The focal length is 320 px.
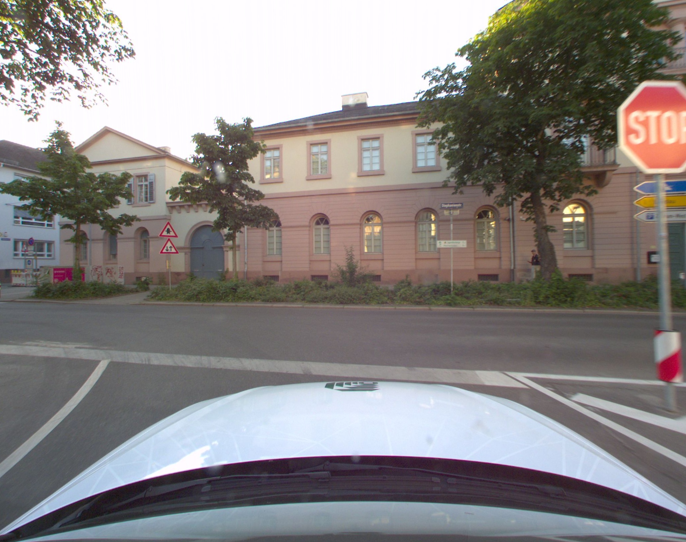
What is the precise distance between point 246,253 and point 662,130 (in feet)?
63.1

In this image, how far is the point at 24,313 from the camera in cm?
1064

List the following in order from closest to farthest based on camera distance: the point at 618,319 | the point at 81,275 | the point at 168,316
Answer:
the point at 618,319, the point at 168,316, the point at 81,275

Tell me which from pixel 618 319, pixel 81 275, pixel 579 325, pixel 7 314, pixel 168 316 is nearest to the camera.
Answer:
pixel 579 325

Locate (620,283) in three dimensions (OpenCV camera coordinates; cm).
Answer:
(1055, 45, 1219)

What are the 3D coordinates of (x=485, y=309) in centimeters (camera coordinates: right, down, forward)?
(455, 121, 1037)

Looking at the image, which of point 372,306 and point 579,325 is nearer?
point 579,325

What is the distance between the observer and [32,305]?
13305mm

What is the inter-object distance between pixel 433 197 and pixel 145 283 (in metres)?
17.0

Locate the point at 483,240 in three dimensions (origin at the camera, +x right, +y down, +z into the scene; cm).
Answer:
(755, -166, 1734)

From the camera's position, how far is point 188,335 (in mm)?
6643

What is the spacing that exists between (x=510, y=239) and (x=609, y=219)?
425 cm

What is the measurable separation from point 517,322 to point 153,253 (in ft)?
72.6

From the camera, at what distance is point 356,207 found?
727 inches

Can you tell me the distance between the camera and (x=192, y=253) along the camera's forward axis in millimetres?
21881

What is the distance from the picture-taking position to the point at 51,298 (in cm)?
1528

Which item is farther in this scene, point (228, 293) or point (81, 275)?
point (81, 275)

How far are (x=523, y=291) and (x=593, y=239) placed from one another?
759 centimetres

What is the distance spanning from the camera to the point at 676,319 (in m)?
7.72

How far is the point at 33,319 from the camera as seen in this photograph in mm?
9319

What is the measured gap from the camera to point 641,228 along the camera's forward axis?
574 inches

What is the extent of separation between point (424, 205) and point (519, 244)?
510 cm

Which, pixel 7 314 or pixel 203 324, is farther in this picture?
pixel 7 314
